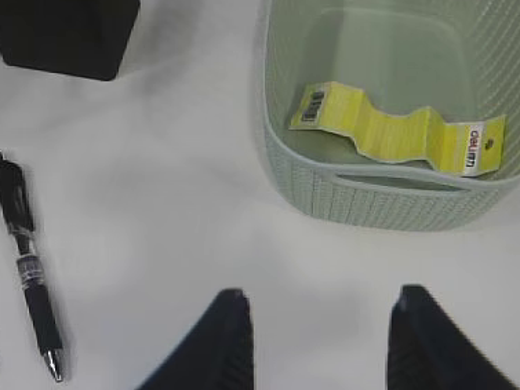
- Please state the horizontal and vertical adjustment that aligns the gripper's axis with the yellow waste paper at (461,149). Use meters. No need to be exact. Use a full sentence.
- To line the gripper up with the yellow waste paper at (461,149) in its own frame, it should move 0.10 meters right and 0.10 meters down.
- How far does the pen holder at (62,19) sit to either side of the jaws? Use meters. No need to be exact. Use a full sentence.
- In the left-right direction, the pen holder at (62,19) is displaced from the claw by 0.15 meters left.
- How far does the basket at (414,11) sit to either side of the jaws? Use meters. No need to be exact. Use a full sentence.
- In the left-right direction, the basket at (414,11) is displaced from the claw by 0.08 meters right.
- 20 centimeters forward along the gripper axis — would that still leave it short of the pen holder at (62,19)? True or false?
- True.
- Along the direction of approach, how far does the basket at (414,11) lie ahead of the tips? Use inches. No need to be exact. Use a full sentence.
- Counting only the direction the gripper points, the basket at (414,11) is ahead of the jaw tips by 16 inches.
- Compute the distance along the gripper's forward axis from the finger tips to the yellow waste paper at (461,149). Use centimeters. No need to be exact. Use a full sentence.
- For the fingertips to be even with the yellow waste paper at (461,149), the arm must advance 30 centimeters.
